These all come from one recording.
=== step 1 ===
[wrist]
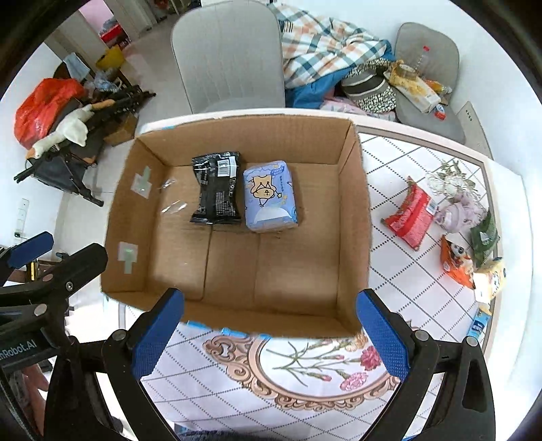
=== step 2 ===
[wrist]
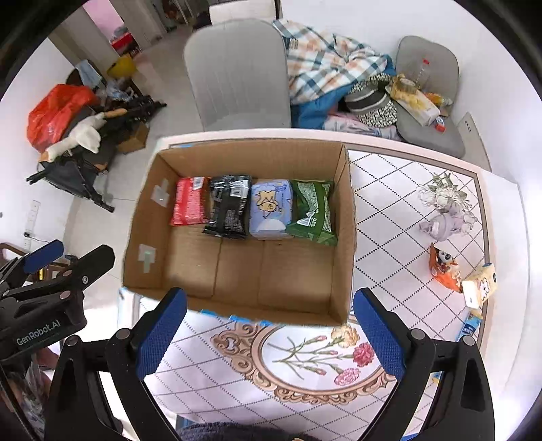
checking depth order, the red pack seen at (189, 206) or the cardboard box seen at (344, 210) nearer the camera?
The cardboard box
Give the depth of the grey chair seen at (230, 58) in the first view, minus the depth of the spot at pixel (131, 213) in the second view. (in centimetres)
-76.2 centimeters
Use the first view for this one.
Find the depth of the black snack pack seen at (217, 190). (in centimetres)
30.8 centimeters
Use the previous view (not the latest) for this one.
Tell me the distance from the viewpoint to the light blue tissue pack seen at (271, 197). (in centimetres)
28.6 centimeters
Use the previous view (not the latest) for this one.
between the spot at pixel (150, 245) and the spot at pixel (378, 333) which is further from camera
The spot at pixel (150, 245)
